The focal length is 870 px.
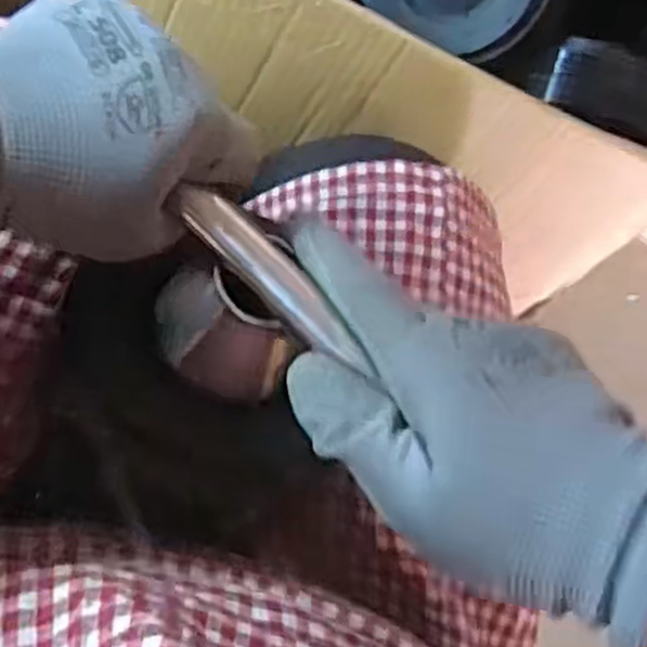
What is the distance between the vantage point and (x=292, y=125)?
0.58 metres

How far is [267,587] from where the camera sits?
1.092 ft

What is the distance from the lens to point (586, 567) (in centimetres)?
26.4

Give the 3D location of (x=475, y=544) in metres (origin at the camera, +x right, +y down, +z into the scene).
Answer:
(0.042, 0.060, 0.267)

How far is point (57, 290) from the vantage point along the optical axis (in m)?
0.38

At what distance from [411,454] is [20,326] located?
7.36 inches

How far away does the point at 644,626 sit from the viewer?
0.26 m

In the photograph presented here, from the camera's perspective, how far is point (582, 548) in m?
0.26

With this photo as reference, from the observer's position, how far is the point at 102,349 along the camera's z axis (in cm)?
39.0

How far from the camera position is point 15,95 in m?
0.26

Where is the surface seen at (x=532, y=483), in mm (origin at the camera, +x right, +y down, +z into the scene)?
(58, 43, 263)

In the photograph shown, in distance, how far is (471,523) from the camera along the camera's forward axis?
0.873ft

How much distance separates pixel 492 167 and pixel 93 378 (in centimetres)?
31.8

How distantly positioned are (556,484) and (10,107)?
196 millimetres

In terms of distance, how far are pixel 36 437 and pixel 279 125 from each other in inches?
11.36

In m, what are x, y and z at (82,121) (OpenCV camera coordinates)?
(-0.076, -0.063, 0.261)
